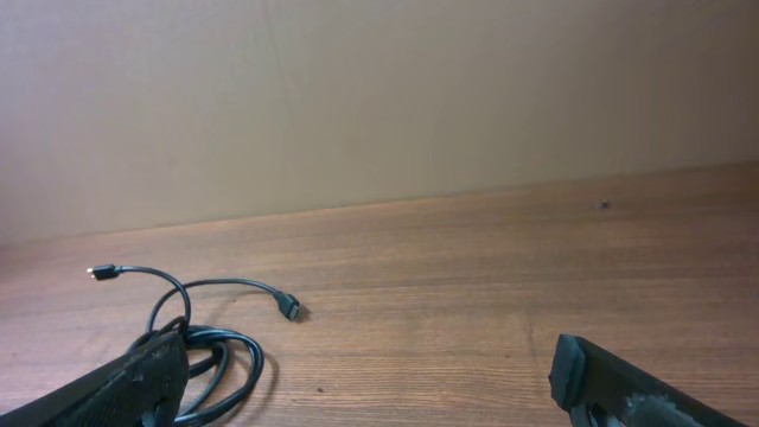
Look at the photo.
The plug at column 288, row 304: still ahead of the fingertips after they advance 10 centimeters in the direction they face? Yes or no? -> yes
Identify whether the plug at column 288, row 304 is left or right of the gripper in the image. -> left
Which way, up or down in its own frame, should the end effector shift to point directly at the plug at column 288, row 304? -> down
